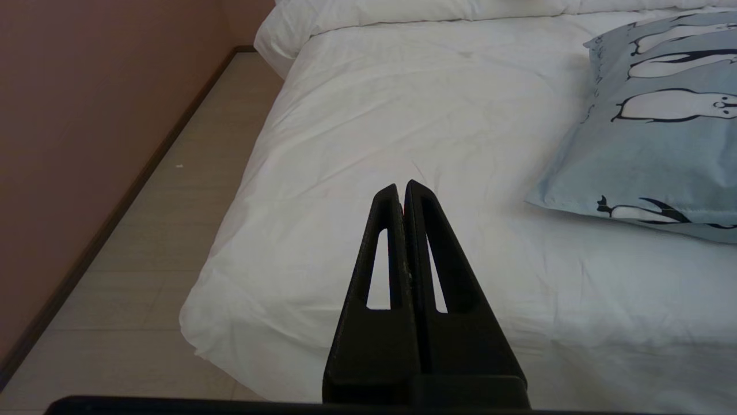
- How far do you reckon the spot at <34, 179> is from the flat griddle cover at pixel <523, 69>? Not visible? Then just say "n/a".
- n/a
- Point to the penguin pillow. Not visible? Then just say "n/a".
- <651, 150>
